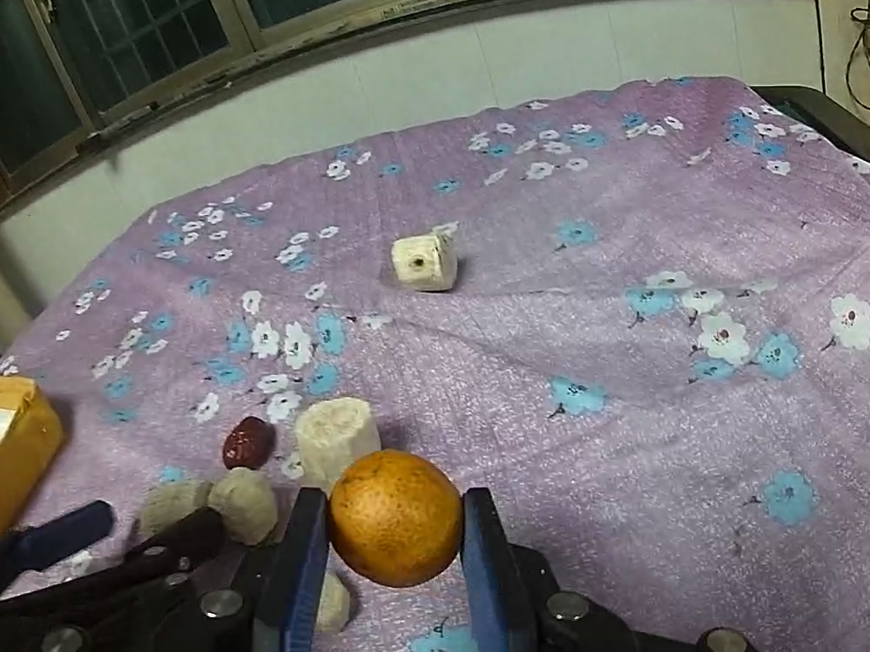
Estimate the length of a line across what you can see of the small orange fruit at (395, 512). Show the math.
Physical span ≈ 3.1 cm
Opposite edges: (395, 450), (395, 587)
Apparent span = 587 - 450 = 137 px
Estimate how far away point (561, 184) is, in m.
0.333
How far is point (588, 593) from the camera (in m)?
0.147
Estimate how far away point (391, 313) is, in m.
0.266
